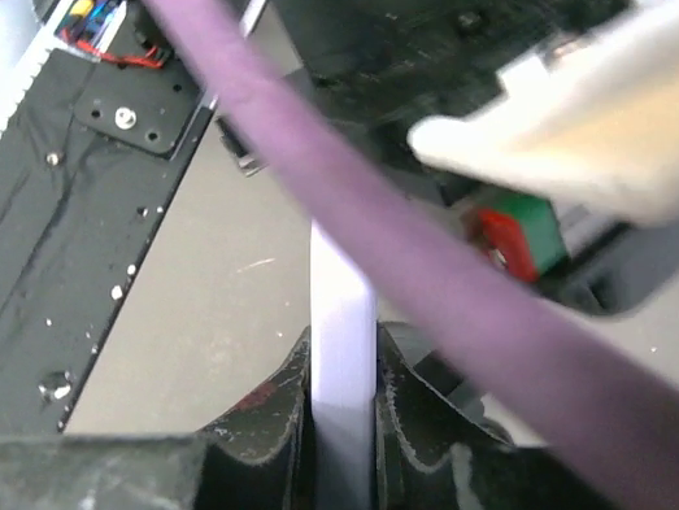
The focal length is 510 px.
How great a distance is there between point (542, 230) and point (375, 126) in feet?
0.090

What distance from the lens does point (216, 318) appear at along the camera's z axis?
0.344 meters

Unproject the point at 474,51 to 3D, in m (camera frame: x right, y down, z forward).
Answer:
(0.019, -0.029, 0.072)

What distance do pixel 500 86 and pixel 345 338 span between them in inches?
1.92

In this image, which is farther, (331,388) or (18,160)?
(18,160)

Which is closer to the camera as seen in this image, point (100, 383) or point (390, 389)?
point (390, 389)

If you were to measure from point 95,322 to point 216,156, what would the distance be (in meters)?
0.137

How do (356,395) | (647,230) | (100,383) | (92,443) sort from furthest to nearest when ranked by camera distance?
1. (100,383)
2. (356,395)
3. (647,230)
4. (92,443)

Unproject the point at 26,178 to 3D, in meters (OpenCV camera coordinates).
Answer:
(-0.204, -0.050, 0.339)

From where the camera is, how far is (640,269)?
0.200 ft

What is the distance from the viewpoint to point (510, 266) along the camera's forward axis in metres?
0.058

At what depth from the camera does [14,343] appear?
32.1 cm

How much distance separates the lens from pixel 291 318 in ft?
1.149

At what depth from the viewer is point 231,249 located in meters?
0.354

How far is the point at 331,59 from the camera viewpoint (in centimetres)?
8.5

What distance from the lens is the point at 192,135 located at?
1.198 feet

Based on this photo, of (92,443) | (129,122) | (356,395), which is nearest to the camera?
(92,443)

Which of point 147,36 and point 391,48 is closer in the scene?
point 391,48

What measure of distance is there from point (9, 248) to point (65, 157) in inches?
2.69

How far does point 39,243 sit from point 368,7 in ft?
1.071

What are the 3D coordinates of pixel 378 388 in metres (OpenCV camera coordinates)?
(0.007, 0.025, 0.093)

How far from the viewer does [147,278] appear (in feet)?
1.125

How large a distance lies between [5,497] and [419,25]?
0.236 feet
